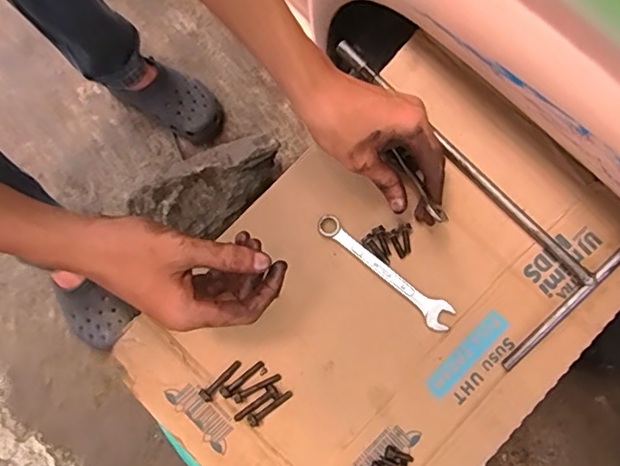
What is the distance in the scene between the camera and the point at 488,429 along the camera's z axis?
40.3 cm

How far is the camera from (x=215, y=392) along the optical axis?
0.43 meters

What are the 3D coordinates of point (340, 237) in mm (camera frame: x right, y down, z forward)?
(27, 4, 455)

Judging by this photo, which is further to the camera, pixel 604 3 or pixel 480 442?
pixel 480 442

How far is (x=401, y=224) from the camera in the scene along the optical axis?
0.45m

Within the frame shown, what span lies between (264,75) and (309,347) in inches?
28.15

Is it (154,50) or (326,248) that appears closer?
(326,248)

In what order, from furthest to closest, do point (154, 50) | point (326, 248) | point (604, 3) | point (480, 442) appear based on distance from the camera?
1. point (154, 50)
2. point (326, 248)
3. point (480, 442)
4. point (604, 3)

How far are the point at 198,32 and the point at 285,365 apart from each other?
83.0 centimetres

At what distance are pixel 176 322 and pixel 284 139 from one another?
0.69 meters

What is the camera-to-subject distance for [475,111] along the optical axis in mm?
447

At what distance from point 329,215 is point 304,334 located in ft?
0.34

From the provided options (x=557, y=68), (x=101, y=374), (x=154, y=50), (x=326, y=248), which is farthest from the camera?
(x=154, y=50)

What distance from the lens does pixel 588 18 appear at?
12.10 inches

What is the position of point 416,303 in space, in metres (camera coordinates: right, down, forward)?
(0.091, 0.060, 0.434)

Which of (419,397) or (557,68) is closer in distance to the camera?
(557,68)

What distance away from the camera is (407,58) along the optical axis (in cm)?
47.2

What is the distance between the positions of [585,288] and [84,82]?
97.1 centimetres

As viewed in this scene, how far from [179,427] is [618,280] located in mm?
380

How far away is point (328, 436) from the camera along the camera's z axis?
0.42 metres

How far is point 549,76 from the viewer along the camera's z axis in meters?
0.35

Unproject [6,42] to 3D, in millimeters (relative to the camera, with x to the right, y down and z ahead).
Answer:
(-569, -357, 1111)

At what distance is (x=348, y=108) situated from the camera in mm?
378
